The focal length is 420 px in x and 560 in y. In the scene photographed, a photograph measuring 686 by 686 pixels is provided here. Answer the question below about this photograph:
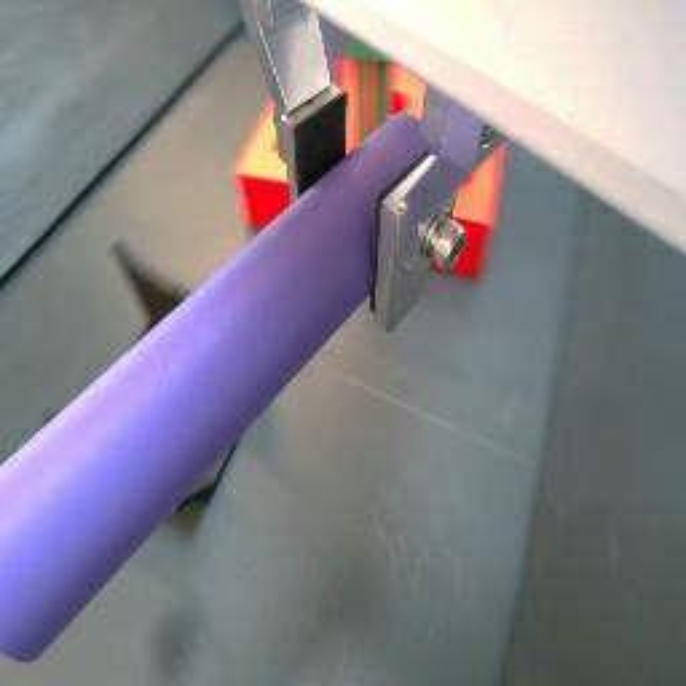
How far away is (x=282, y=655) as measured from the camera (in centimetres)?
25.1

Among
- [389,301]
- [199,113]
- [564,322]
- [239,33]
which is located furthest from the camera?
[239,33]

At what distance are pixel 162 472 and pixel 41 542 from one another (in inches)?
1.02

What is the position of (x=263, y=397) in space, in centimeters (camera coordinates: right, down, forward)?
(-1.9, 1.1, 11.4)

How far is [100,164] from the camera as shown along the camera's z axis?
0.474 meters

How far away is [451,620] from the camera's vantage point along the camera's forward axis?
0.253m

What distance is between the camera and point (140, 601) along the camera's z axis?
0.270m

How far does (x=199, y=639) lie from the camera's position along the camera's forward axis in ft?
0.845

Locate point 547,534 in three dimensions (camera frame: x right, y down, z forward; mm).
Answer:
(131, 89, 255)

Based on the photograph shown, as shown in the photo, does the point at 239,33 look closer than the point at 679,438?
No

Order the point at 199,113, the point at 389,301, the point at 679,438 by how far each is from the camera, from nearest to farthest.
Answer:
the point at 389,301 < the point at 679,438 < the point at 199,113

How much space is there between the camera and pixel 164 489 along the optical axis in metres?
0.101

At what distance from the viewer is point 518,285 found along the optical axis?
367 mm

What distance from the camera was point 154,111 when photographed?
20.56 inches

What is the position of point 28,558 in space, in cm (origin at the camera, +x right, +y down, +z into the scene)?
(-6.6, 3.5, 8.8)

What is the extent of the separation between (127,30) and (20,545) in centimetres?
57.5

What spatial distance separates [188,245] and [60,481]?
35.2 cm

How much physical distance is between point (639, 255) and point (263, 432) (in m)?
0.302

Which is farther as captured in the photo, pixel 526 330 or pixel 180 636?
pixel 526 330

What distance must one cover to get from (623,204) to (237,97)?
56.0 cm

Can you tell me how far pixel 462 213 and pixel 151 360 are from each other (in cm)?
29.4

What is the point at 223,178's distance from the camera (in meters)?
0.465

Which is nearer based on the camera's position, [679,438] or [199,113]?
[679,438]
